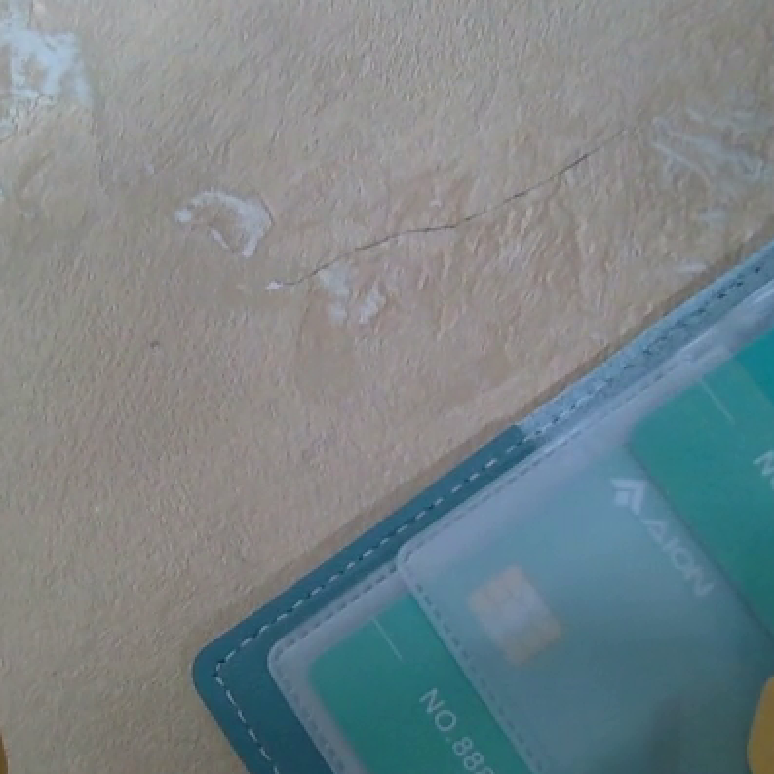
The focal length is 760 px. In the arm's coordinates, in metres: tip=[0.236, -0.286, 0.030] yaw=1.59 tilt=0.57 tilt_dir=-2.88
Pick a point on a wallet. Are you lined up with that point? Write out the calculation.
Wallet: pixel (490, 712)
Where the gripper would land: (382, 694)
Offset right in the image ≈ 0.015 m
Offset up in the image ≈ -0.001 m
Image right, in the arm's axes = (cos(yaw), sin(yaw)) = (cos(1.59), sin(1.59)) = (-0.019, 1.000)
Image up, in the arm's axes = (-sin(yaw), cos(yaw)) = (-1.000, -0.019)
Move = offset right × image right + offset up × image up = 0.015 × (-0.019, 1.000) + (-0.001) × (-1.000, -0.019) = (0.001, 0.015) m
Goal = tip + move = (0.236, -0.286) + (0.001, 0.015) = (0.237, -0.271) m
Length of the move = √(0.001² + 0.015²) = 0.015 m
Lined up (within 0.02 m)? 0.015 < 0.02, so yes
